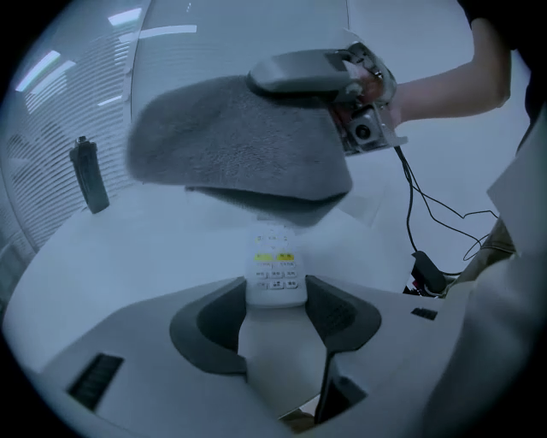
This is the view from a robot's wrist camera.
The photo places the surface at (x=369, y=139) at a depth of 4.6 inches.
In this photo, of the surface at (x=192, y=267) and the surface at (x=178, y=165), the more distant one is the surface at (x=192, y=267).
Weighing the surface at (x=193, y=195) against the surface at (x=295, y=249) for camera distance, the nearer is the surface at (x=295, y=249).
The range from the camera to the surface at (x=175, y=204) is 9.2 inches.
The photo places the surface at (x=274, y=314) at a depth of 3.6 inches.
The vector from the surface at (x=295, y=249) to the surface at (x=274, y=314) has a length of 2.3 inches.
